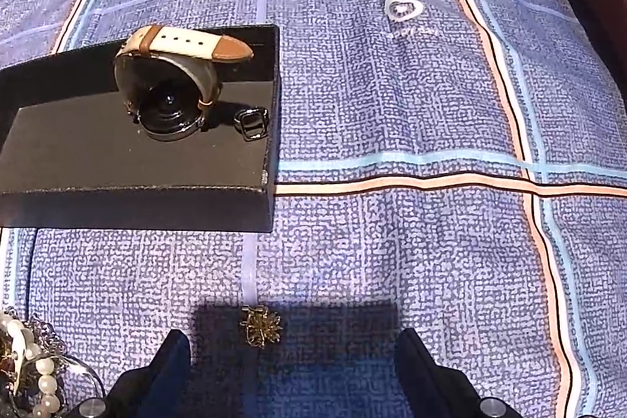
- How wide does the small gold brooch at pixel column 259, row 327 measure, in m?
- 0.018m.
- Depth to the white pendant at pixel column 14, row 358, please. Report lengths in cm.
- 14.3cm.
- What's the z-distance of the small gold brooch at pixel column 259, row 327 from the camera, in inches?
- 6.2in.
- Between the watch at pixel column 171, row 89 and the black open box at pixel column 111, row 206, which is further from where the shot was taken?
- The watch.
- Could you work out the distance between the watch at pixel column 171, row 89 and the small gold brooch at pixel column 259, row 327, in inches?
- 5.3in.
